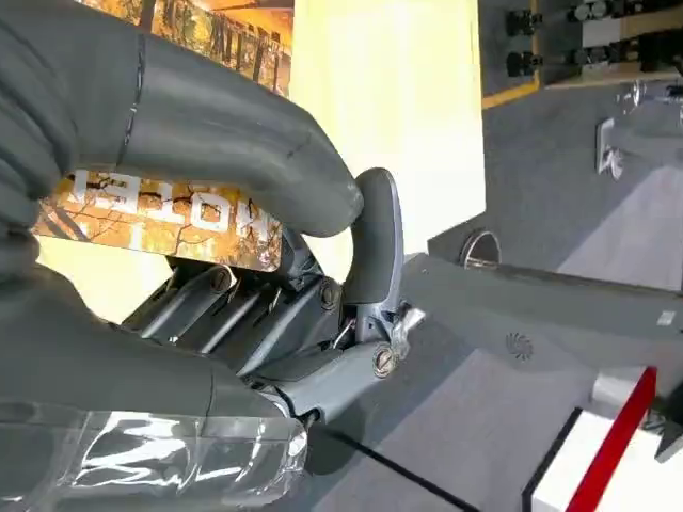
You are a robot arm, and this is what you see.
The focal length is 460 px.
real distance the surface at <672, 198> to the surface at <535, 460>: 376 centimeters.
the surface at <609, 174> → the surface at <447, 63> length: 345 centimeters.
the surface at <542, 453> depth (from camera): 312 centimeters.
